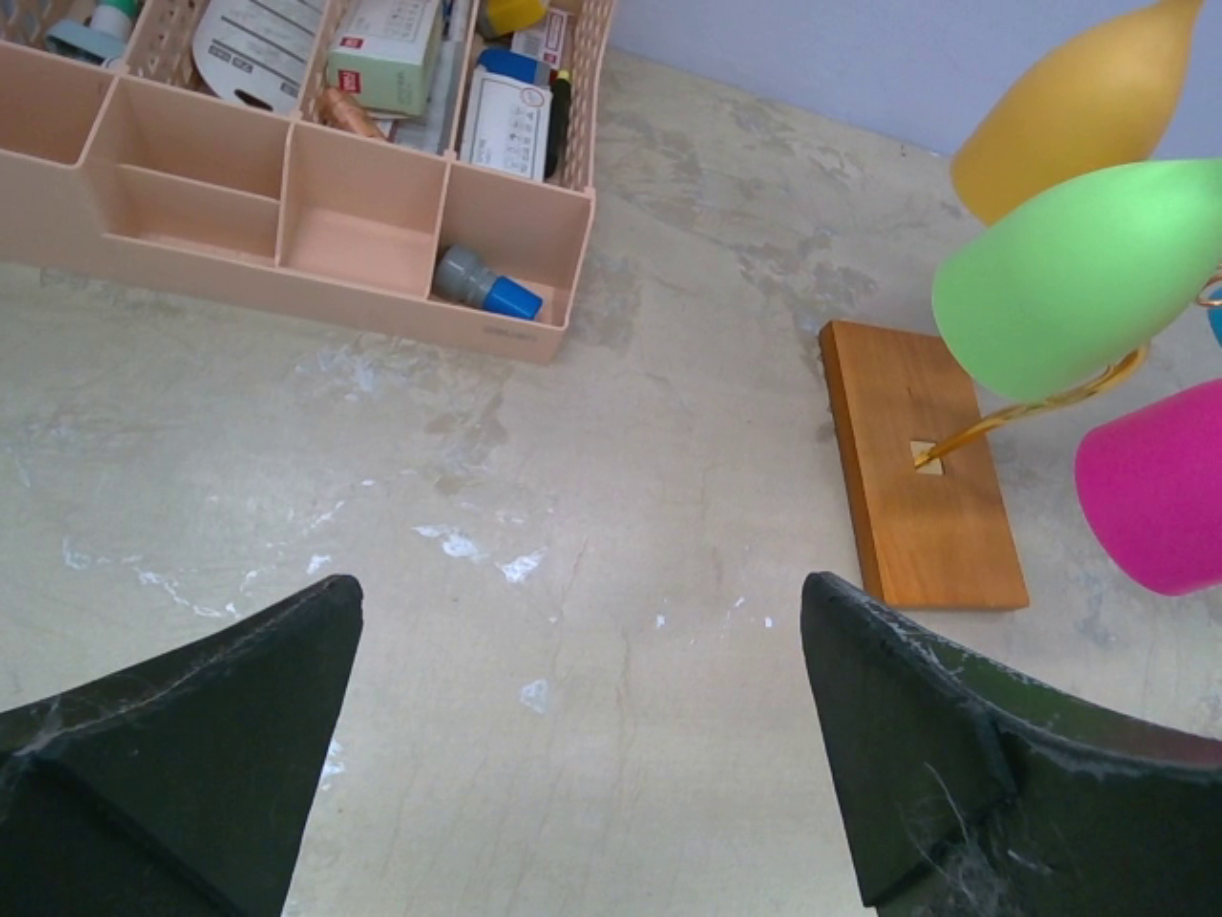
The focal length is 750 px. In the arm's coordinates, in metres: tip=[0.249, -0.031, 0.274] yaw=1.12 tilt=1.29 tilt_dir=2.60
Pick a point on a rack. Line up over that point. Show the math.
Rack: pixel (936, 501)
Where the gripper would land: (437, 726)
Offset right in the image ≈ 0.320 m
Offset up in the image ≈ 0.155 m
Image right, in the arm's axes = (cos(yaw), sin(yaw)) = (cos(1.12), sin(1.12)) = (0.436, 0.900)
Image up, in the arm's axes = (-sin(yaw), cos(yaw)) = (-0.900, 0.436)
Move = offset right × image right + offset up × image up = 0.320 × (0.436, 0.900) + 0.155 × (-0.900, 0.436) = (0.000, 0.356) m
New position = tip + move = (0.249, -0.031) + (0.000, 0.356) = (0.249, 0.325) m
Length of the move = √(0.000² + 0.356²) = 0.356 m
Lined up before moving (within 0.02 m)? 0.356 ≥ 0.02, so no
